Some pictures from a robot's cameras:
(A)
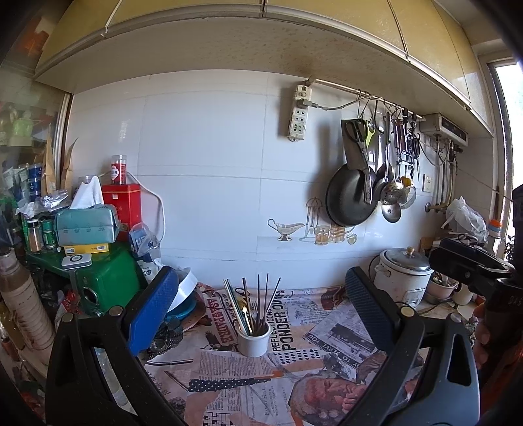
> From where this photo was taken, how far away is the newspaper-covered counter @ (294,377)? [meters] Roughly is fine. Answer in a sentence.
Measured from the camera, the newspaper-covered counter @ (294,377) is 0.39 m away.
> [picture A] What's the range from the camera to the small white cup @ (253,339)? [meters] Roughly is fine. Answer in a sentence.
The distance from the camera to the small white cup @ (253,339) comes out to 0.44 m.
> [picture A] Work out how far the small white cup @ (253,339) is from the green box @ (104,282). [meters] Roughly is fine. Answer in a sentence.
The vector from the small white cup @ (253,339) to the green box @ (104,282) has a length of 0.41 m.
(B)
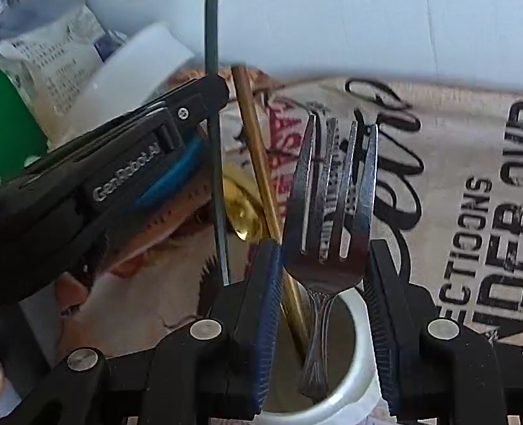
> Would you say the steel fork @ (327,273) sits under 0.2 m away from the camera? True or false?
true
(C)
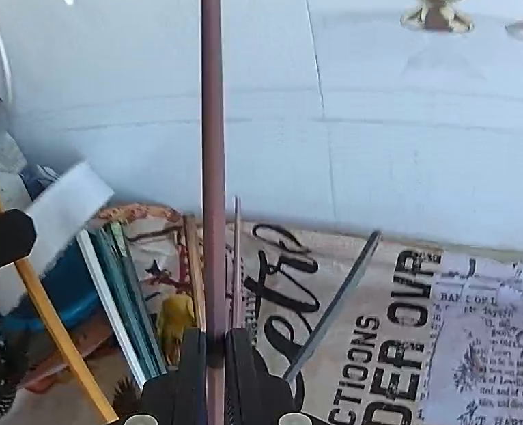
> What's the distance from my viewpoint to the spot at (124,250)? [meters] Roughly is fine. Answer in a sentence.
The spot at (124,250) lies at roughly 0.25 m from the camera.
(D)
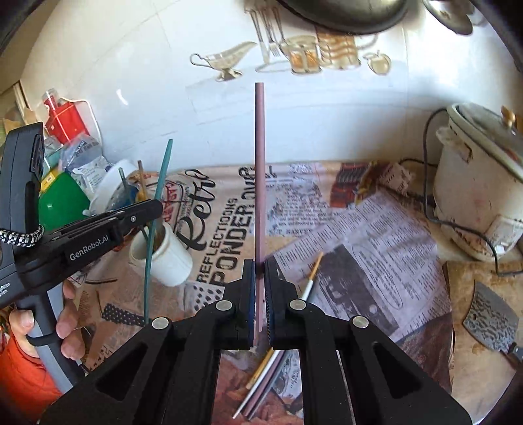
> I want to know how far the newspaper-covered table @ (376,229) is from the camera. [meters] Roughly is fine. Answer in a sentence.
Measured from the camera, the newspaper-covered table @ (376,229) is 0.32 m away.
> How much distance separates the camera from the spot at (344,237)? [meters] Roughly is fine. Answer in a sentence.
The spot at (344,237) has a depth from the camera of 0.33 m.
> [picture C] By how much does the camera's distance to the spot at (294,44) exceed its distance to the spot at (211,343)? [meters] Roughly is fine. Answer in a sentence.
With the spot at (211,343) set to zero depth, the spot at (294,44) sits at 0.20 m.
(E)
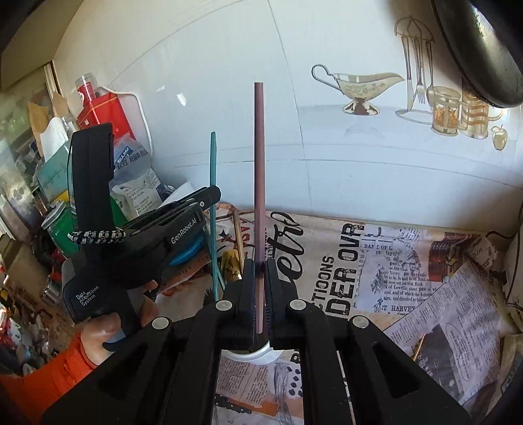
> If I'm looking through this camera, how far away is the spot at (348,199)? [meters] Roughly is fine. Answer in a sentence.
Relative to the camera, the spot at (348,199) sits at a depth of 0.35 m.
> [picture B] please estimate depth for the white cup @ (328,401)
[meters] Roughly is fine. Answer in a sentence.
The camera is separated from the white cup @ (328,401) by 0.18 m.
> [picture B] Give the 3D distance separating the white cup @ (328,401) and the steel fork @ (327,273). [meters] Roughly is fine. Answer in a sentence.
Taking depth into account, the white cup @ (328,401) and the steel fork @ (327,273) are 0.09 m apart.
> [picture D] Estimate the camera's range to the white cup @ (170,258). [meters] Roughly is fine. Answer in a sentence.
The white cup @ (170,258) lies at roughly 0.31 m from the camera.
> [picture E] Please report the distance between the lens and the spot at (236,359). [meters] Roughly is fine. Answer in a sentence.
In camera coordinates, the spot at (236,359) has a depth of 0.20 m.
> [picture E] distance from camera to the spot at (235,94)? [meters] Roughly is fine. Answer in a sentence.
The distance from the camera to the spot at (235,94) is 0.30 m.
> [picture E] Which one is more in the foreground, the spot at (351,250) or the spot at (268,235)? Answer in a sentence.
From the camera's viewpoint, the closer of the spot at (351,250) and the spot at (268,235) is the spot at (351,250).
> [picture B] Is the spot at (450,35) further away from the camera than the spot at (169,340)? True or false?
true
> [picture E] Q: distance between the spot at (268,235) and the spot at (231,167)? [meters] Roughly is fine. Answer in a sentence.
As the crow flies, the spot at (268,235) to the spot at (231,167) is 0.18 m.
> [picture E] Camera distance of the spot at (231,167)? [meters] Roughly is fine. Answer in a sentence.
The spot at (231,167) appears at a camera distance of 0.41 m.
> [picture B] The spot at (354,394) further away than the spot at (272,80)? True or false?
false
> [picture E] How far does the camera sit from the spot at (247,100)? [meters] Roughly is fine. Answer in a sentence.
The spot at (247,100) lies at roughly 0.30 m from the camera.
